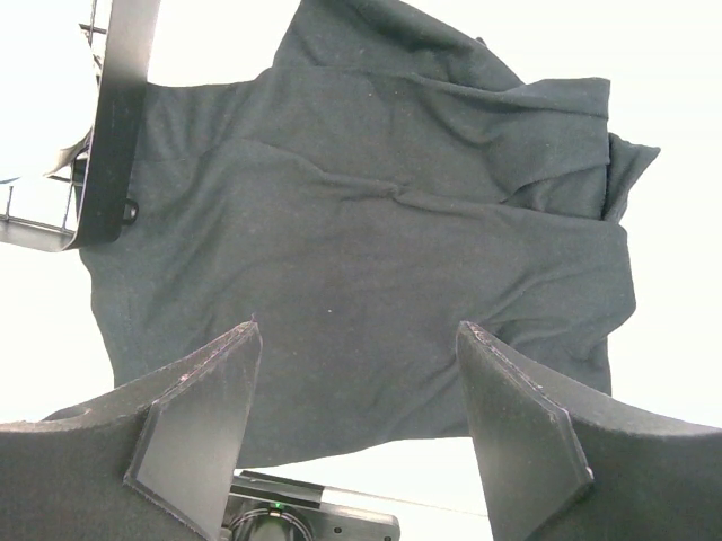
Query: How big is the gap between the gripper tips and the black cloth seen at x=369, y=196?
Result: ~6.2 in
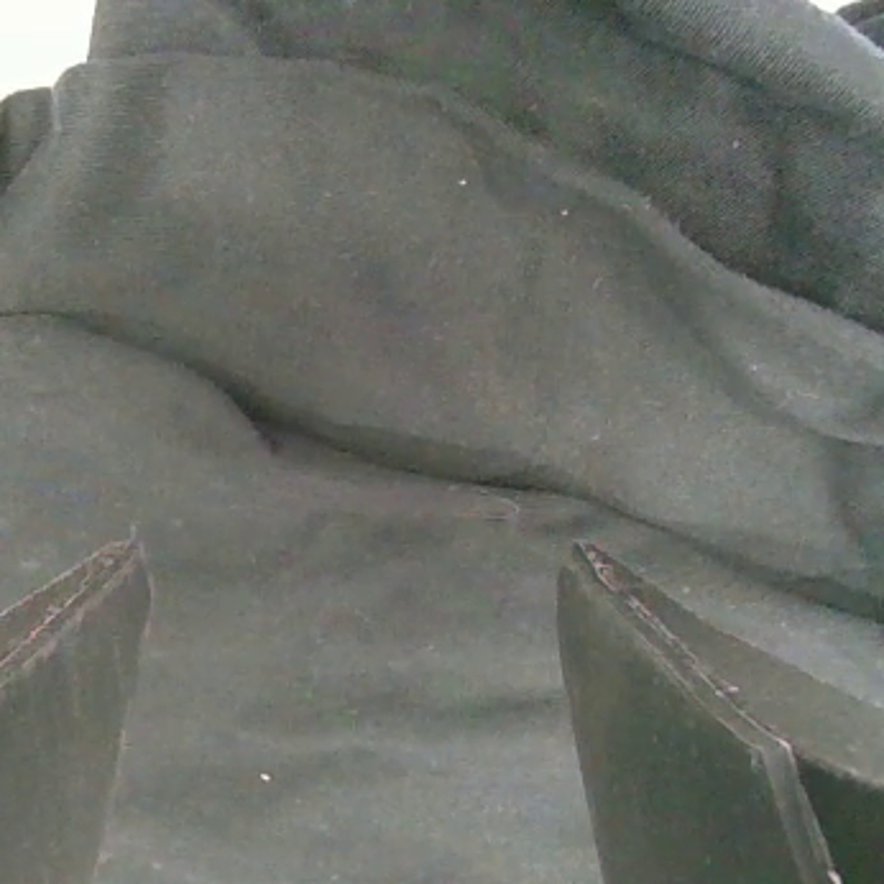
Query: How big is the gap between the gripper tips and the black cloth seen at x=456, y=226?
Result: ~2.5 in
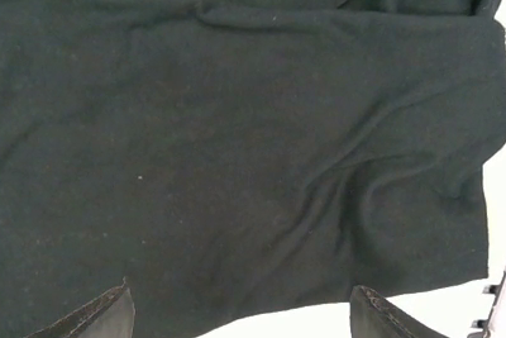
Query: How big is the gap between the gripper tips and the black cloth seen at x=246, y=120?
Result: ~5.2 in
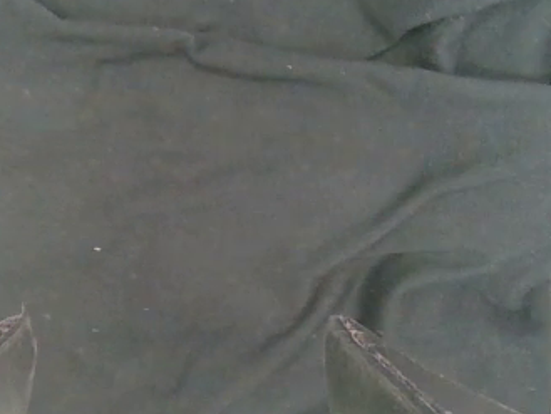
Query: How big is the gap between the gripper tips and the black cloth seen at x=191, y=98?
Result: ~5.0 in
